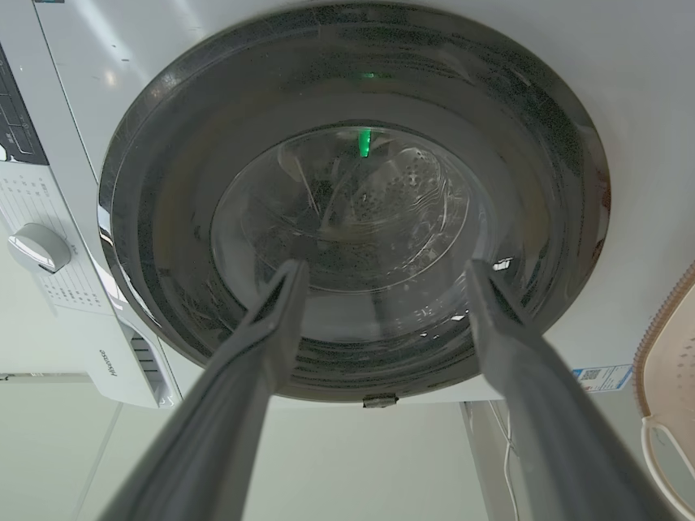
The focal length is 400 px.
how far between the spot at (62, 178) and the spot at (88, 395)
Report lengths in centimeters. ~134.7 centimetres
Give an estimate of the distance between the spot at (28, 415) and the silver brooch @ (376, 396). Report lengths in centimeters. not found
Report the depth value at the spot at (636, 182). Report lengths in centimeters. ~39.9 centimetres
